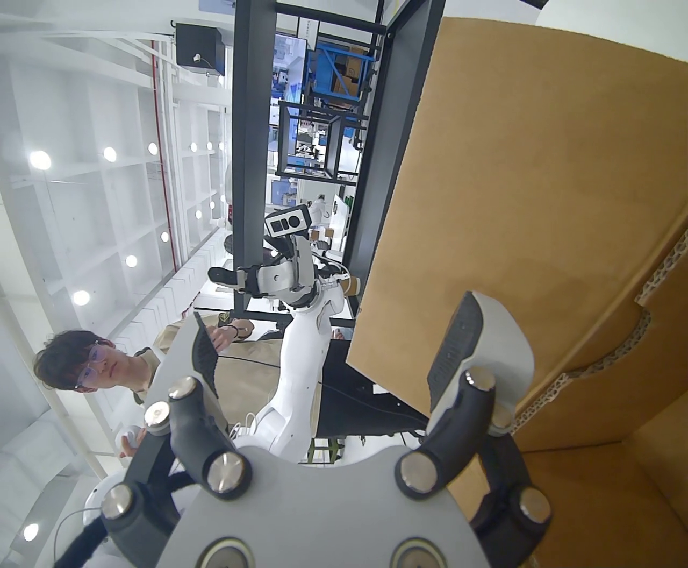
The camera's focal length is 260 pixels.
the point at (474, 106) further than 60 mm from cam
yes

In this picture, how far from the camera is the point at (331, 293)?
477 mm

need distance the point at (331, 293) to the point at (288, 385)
196 mm

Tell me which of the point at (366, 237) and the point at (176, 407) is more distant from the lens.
the point at (366, 237)

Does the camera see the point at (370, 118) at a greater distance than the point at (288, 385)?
yes

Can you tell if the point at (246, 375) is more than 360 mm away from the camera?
yes

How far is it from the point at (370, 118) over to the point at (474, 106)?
757 mm

